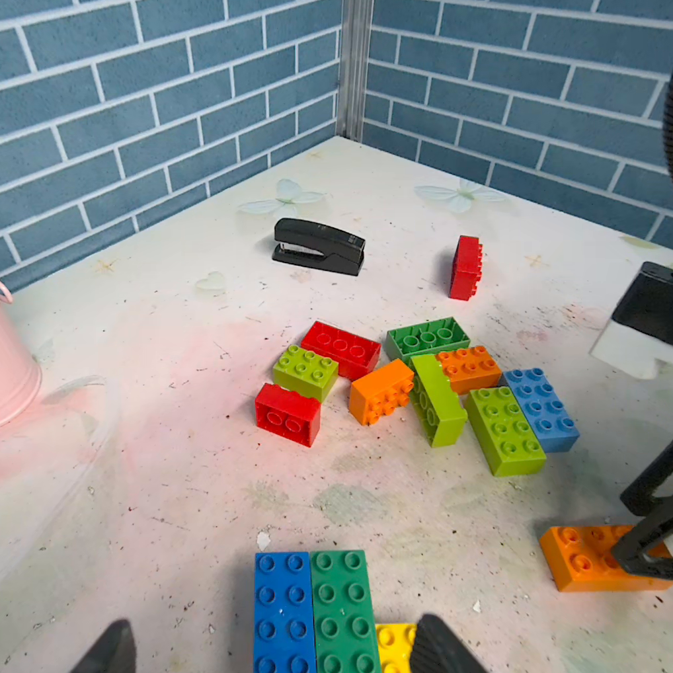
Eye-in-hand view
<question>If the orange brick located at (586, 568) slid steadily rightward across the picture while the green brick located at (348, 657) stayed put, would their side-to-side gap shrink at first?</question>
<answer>no</answer>
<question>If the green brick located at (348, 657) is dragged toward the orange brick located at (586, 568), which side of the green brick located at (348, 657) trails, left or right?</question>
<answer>left</answer>
